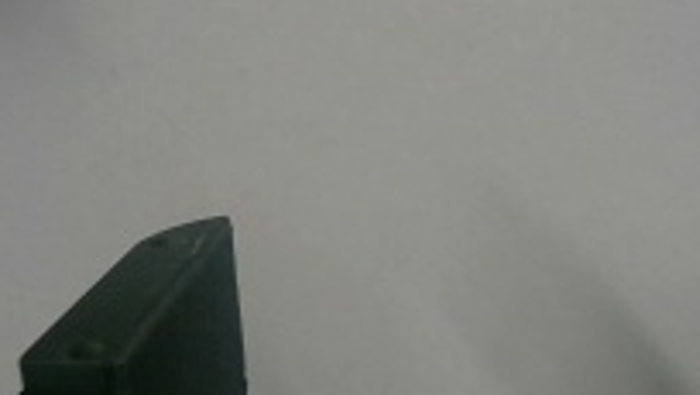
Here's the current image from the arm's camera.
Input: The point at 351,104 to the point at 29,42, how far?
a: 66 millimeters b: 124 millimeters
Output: b
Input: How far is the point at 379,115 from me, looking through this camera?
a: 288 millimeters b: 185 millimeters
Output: b
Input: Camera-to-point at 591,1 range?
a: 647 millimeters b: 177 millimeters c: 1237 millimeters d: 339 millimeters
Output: b
